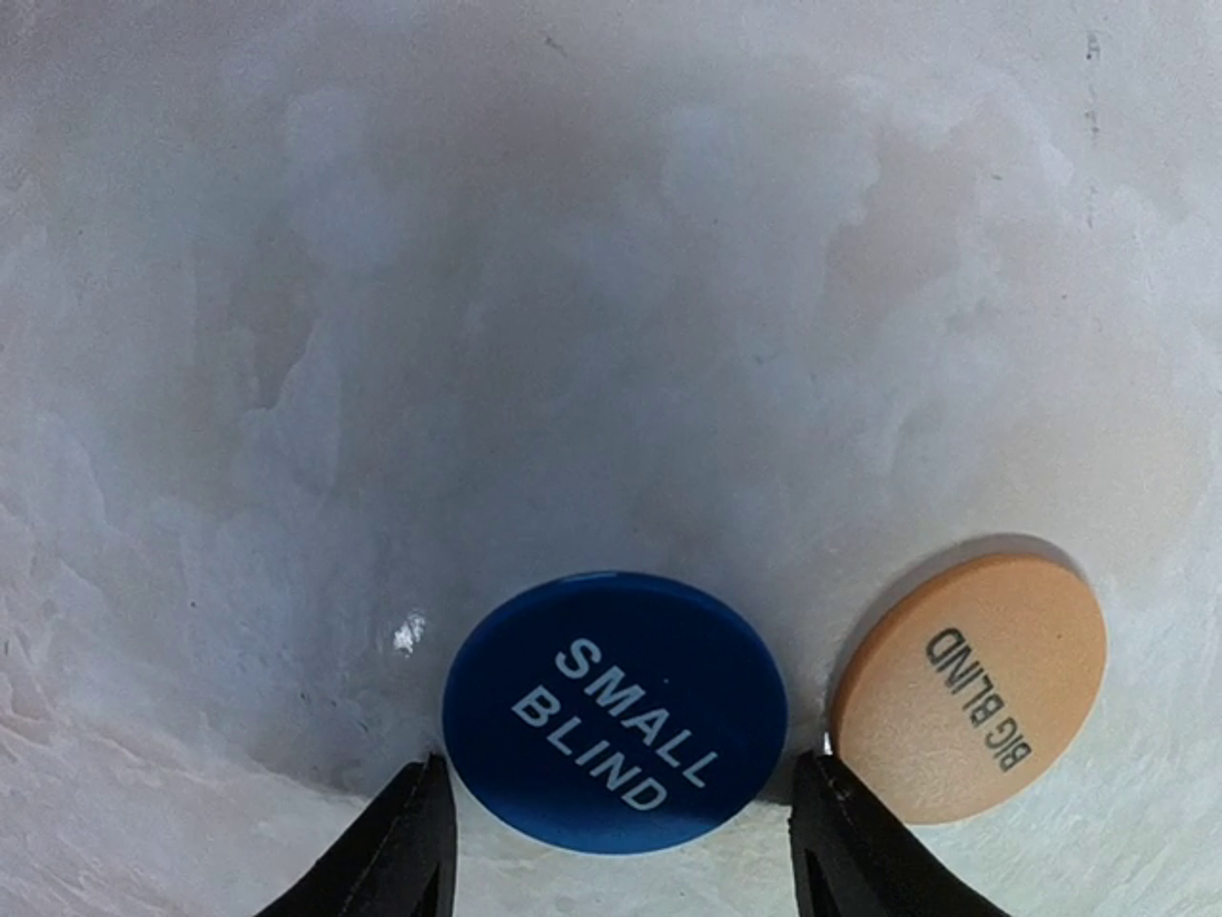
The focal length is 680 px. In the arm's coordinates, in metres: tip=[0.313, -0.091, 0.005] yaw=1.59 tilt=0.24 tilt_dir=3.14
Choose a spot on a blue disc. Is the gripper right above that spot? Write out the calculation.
Blue disc: at (617, 717)
Where the gripper would land: (621, 793)
Error right in the image ≈ -0.001 m
Error up in the image ≈ 0.017 m
Image right, in the arm's axes = (cos(yaw), sin(yaw)) = (cos(1.59), sin(1.59)) = (-0.019, 1.000)
Image up, in the arm's axes = (-sin(yaw), cos(yaw)) = (-1.000, -0.019)
Move = error right × image right + error up × image up = -0.001 × (-0.019, 1.000) + 0.017 × (-1.000, -0.019) = (-0.017, -0.001) m
New position = tip + move = (0.313, -0.091) + (-0.017, -0.001) = (0.296, -0.092) m
Distance to move = √((-0.017)² + (-0.001)²) = 0.017 m
Lined up (within 0.02 m)? 0.017 < 0.02, so yes
